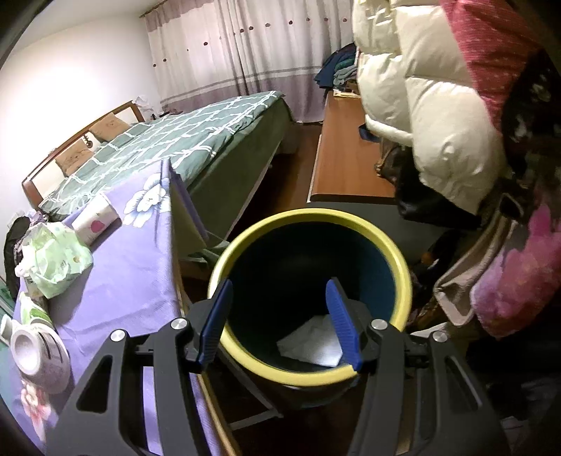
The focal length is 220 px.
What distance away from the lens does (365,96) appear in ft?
0.86

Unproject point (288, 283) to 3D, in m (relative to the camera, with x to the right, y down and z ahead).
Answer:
(0.018, 0.093, 0.360)

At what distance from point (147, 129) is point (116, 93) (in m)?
0.94

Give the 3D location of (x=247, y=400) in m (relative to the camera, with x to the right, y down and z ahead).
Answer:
(-0.111, 0.627, 0.600)

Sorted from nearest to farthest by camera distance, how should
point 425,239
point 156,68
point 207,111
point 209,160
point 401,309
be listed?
point 401,309
point 425,239
point 209,160
point 207,111
point 156,68

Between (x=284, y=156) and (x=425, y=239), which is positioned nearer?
(x=425, y=239)

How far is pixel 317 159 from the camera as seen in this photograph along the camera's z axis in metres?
0.68

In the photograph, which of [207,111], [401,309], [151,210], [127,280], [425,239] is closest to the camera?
[401,309]

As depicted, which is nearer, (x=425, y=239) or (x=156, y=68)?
(x=425, y=239)

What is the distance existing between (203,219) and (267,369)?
0.73m

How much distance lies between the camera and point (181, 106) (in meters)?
2.69

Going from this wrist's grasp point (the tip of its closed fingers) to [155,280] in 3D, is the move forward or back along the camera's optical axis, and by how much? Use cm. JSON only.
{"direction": "forward", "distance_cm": 6.3}

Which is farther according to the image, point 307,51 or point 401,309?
point 307,51

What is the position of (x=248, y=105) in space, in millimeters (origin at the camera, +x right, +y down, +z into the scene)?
(-234, -967, 1470)

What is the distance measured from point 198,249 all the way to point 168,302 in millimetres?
490

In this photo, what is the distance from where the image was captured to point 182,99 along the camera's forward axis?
8.542 feet

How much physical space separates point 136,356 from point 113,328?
0.17m

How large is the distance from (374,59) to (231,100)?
2019 mm

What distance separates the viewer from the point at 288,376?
0.519 ft

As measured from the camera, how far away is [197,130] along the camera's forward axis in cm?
119.4

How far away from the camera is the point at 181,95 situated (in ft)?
8.39

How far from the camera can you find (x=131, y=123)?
213.7 centimetres

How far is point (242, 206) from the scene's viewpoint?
1101 mm

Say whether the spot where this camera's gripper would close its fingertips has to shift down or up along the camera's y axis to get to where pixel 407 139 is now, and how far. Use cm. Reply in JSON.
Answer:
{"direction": "up", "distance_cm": 15.2}

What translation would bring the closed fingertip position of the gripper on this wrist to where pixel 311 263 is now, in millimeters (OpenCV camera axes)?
(53, 18, 214)

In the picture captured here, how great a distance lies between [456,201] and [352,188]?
37.2cm

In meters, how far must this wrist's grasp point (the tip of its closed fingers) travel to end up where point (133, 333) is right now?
0.15
